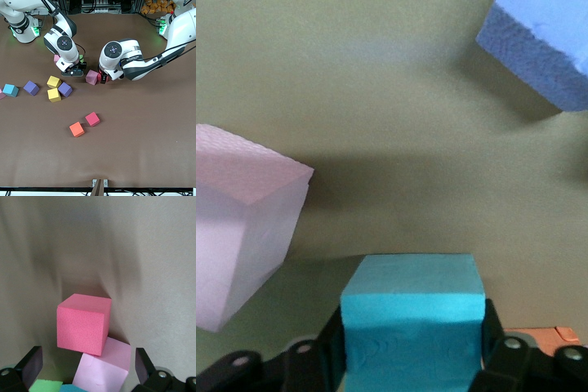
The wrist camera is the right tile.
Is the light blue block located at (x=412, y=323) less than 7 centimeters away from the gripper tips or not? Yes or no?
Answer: yes
